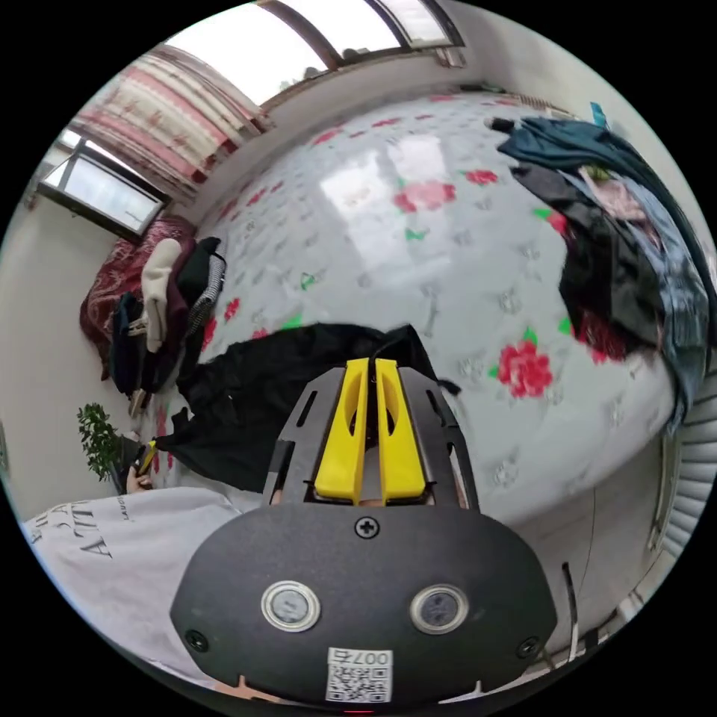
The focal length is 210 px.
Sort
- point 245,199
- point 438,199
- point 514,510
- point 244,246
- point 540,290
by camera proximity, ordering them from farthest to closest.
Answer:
point 245,199, point 244,246, point 438,199, point 540,290, point 514,510

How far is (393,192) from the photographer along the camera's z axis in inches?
14.03

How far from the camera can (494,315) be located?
231 millimetres

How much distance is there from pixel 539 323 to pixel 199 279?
2.695 ft

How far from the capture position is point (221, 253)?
613 mm

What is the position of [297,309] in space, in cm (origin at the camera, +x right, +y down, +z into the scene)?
(-11.6, -10.4, 37.2)

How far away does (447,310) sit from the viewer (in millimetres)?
258

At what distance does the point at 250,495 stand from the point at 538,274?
60.0 cm

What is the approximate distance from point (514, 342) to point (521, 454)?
0.436 feet

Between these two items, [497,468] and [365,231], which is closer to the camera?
[497,468]

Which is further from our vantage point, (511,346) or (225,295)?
(225,295)

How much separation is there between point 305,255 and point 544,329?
449 mm

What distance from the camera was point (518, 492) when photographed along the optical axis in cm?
17.0

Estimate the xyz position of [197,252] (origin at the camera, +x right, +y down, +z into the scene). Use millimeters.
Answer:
(-572, -400, 540)

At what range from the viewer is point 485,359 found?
0.226 metres

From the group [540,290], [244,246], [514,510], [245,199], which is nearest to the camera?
[514,510]

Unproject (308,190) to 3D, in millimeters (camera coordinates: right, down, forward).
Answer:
(-157, -540, 503)

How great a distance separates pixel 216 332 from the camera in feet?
1.639

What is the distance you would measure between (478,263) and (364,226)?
0.230 metres

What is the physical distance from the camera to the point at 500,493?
179 millimetres

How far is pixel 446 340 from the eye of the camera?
0.250 metres

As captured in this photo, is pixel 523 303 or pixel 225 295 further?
pixel 225 295

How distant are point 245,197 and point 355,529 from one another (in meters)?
1.328
